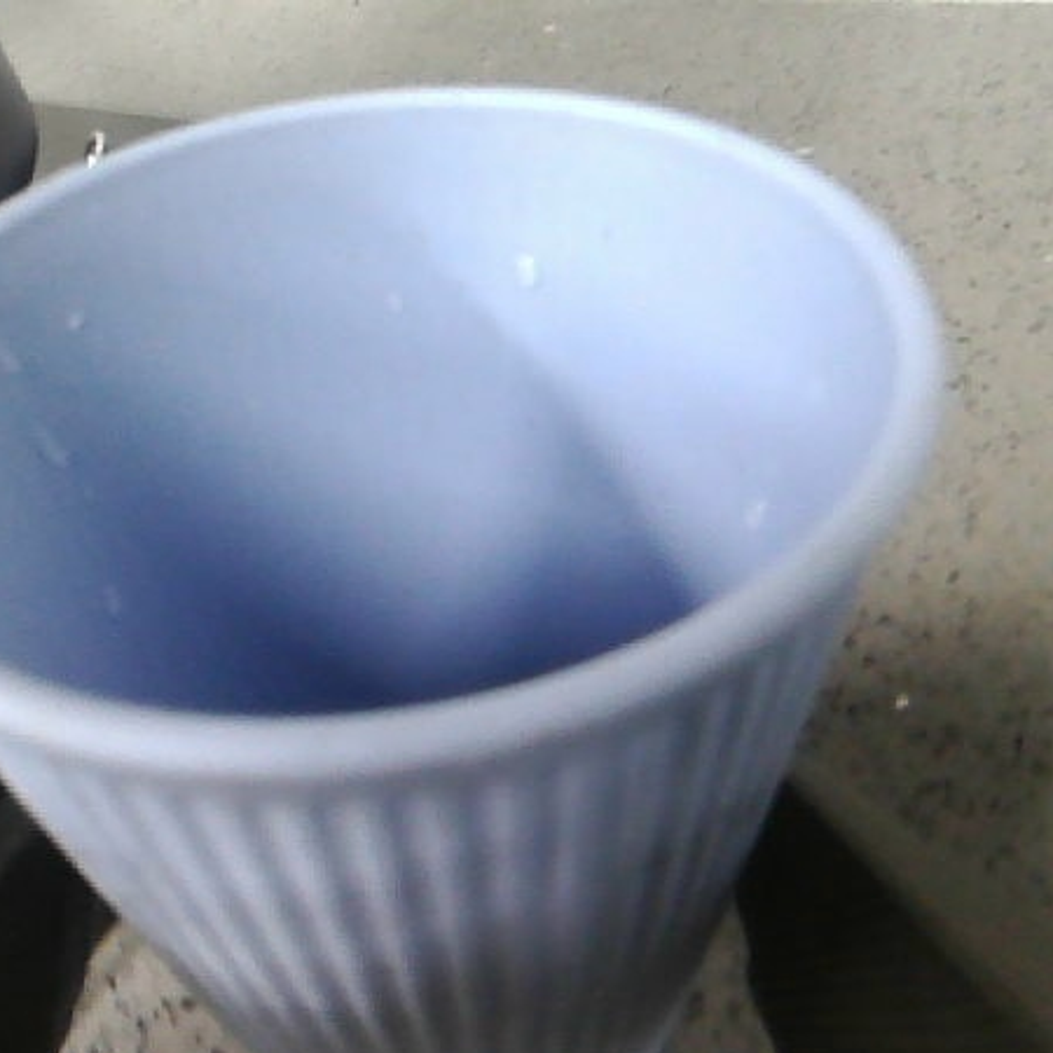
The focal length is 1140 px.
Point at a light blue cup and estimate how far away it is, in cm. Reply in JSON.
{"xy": [370, 492], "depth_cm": 13.3}
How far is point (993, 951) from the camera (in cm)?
7.9
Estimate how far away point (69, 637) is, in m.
0.104
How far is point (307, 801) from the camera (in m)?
0.060
